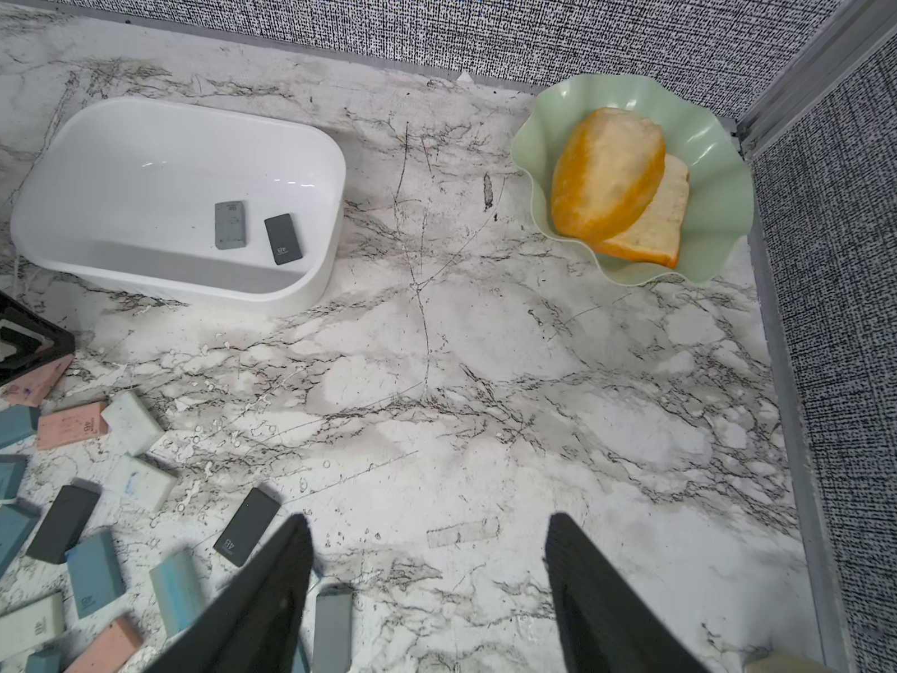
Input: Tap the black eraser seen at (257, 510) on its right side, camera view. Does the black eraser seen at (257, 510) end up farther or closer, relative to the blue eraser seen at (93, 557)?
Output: closer
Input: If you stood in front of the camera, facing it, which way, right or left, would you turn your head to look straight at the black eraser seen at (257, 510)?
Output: right
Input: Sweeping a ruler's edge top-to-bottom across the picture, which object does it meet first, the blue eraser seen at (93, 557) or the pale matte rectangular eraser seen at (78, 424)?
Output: the pale matte rectangular eraser
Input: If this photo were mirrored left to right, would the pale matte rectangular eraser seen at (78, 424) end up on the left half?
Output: no
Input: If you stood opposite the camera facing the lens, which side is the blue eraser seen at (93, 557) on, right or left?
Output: right
